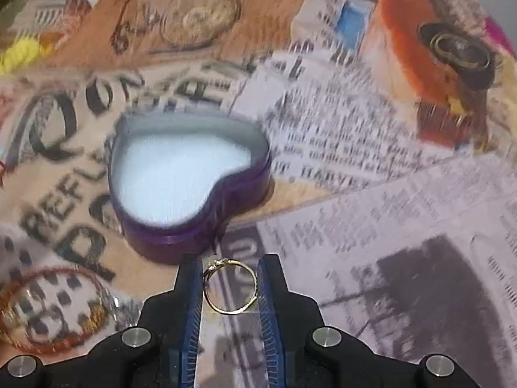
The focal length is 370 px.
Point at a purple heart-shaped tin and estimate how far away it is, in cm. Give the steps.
Pixel: (187, 181)
Opposite edges: (109, 189), (271, 182)
Size in pixels = sqrt((271 - 109)**2 + (189 - 182)**2) = 162 px
Actual size ~ 9.6 cm
Depth = focal length * actual size / size in pixels = 370 * 9.6 / 162 = 21.9 cm
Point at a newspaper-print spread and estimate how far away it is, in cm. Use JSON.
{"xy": [417, 235], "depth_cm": 20.1}
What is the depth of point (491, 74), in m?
0.465
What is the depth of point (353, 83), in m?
0.393
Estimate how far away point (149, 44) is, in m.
0.541
